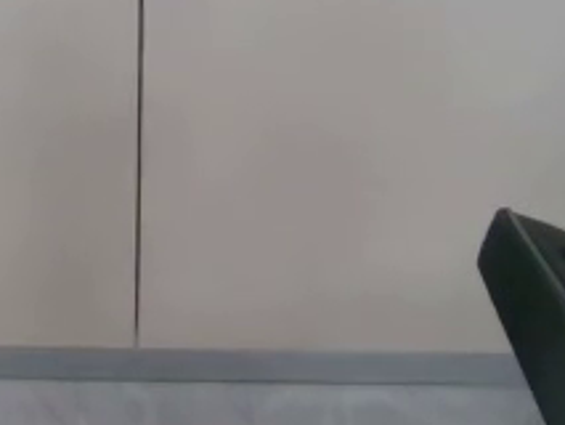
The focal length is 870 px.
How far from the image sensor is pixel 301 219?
74.5cm

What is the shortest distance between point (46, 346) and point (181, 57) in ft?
1.133

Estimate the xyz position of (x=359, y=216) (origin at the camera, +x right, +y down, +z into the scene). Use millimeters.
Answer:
(59, 4, 750)

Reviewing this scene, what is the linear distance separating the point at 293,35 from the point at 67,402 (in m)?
0.496

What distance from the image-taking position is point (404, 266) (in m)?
0.800

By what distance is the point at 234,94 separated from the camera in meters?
0.651

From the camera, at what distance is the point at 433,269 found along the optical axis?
807 millimetres

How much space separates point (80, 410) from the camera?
0.903 metres

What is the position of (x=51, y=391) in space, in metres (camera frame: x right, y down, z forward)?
(-0.255, 0.197, 0.914)

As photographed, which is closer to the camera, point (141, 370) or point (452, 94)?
point (452, 94)

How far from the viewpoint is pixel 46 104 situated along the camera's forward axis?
0.632m

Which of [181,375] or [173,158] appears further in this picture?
[181,375]

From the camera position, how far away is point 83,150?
0.666 meters

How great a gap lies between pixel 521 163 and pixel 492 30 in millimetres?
130

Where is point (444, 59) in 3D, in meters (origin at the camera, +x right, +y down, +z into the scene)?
(0.109, -0.107, 0.657)

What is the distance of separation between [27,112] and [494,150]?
1.189ft

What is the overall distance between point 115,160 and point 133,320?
19.3 centimetres

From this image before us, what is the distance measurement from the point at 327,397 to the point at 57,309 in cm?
33.4

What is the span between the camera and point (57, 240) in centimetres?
72.3

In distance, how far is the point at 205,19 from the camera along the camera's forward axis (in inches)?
23.93
